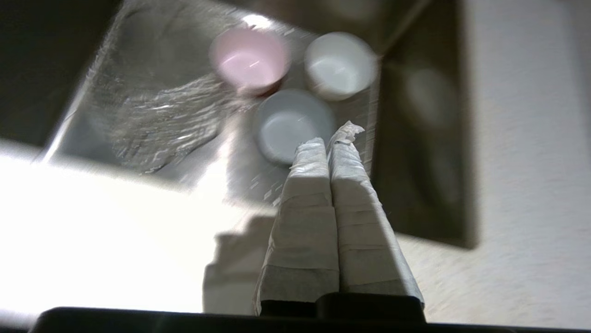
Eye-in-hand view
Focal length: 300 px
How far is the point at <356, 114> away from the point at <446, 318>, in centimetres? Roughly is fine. 37 centimeters
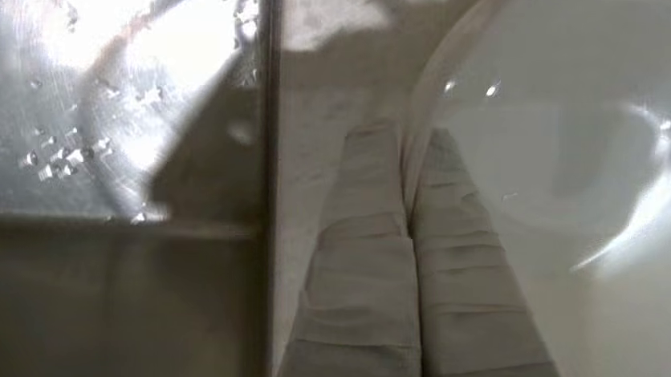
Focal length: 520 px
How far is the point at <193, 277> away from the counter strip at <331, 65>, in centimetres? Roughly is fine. 25 centimeters
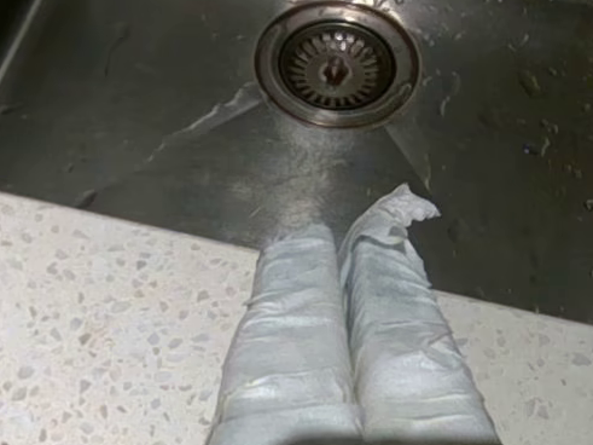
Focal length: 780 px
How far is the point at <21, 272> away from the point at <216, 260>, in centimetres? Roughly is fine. 6 centimeters
